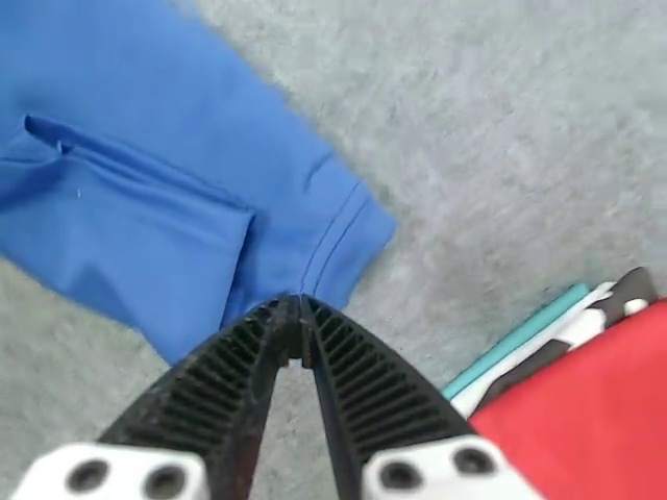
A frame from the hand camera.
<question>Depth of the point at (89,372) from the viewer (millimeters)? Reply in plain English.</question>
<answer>From where the picture was taken, the point at (89,372) is about 229 mm away.</answer>
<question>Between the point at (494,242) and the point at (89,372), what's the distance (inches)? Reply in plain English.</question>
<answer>The segment joining the point at (494,242) and the point at (89,372) has a length of 8.1 in.</answer>
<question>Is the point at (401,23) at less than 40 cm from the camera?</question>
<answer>Yes</answer>
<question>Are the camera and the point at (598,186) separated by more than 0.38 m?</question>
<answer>No</answer>
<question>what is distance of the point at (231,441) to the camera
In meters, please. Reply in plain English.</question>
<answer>The point at (231,441) appears at a camera distance of 0.083 m.</answer>
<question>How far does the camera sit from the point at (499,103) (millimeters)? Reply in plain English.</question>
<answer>Along the camera's viewing axis, the point at (499,103) is 219 mm out.</answer>
